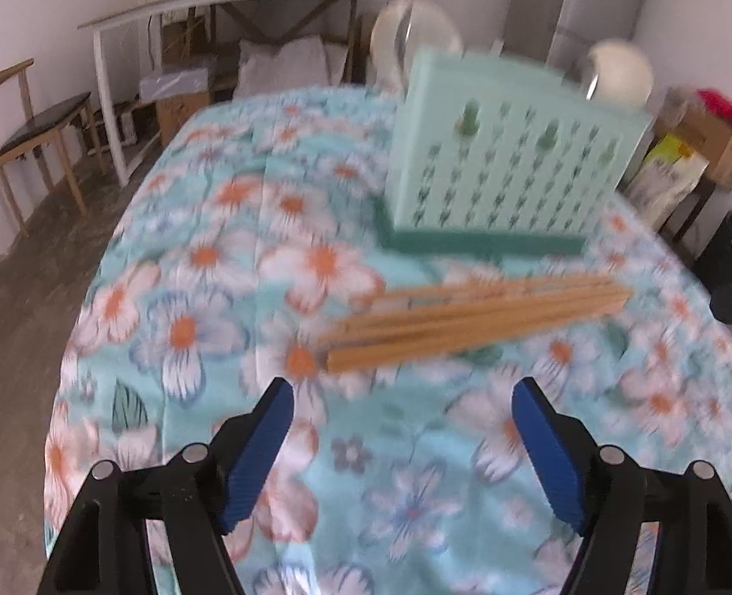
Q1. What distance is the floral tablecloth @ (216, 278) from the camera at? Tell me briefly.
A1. 0.194 metres, roughly.

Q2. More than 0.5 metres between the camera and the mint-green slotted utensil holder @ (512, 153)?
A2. No

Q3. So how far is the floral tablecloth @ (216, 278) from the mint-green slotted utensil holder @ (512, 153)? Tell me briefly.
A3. ~0.198 metres

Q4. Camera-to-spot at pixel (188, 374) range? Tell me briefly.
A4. I'd estimate 0.156 metres.

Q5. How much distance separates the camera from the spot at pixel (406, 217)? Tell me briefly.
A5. Around 0.227 metres.

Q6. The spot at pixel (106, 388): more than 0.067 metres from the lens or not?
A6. Yes

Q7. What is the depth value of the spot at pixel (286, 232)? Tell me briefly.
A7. Roughly 0.220 metres.

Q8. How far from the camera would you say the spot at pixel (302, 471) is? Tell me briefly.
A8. 0.138 metres, roughly.

